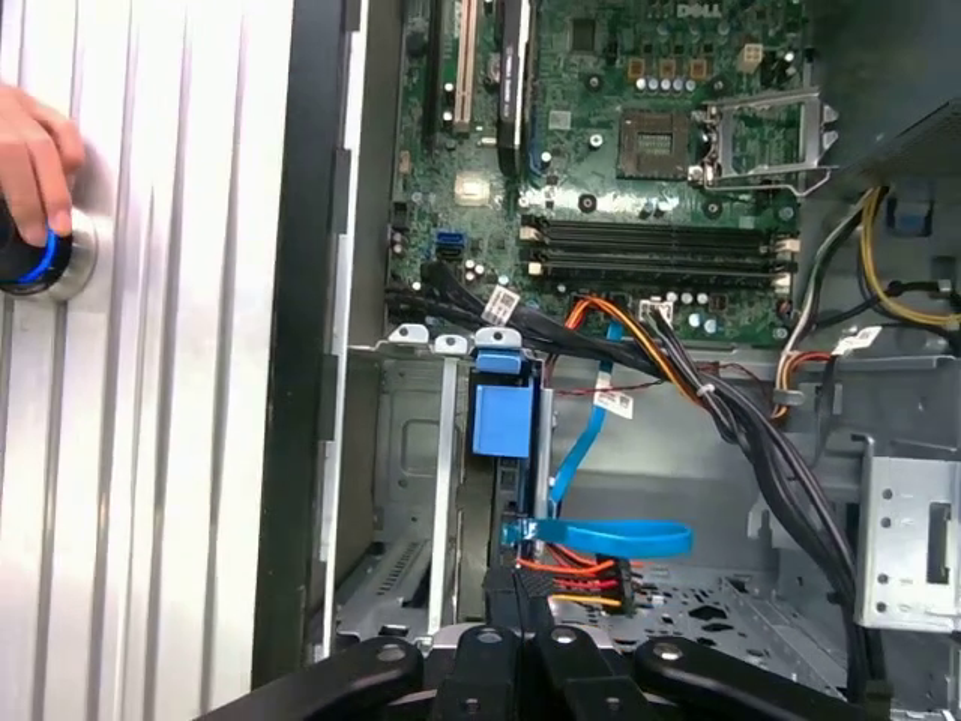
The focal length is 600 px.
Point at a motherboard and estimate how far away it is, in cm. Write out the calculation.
Position in the image: (565, 171)
Endpoints: (397, 148), (763, 172)
Size in pixels = √((763 - 397)² + (172 - 148)²) = 367 px
Physical size ≈ 21.7 cm
Distance from the camera = focal length × physical size / size in pixels = 600 × 21.7 / 367 = 35.5 cm
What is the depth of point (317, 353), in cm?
21.4
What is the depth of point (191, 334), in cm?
40.2
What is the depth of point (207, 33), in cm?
40.5
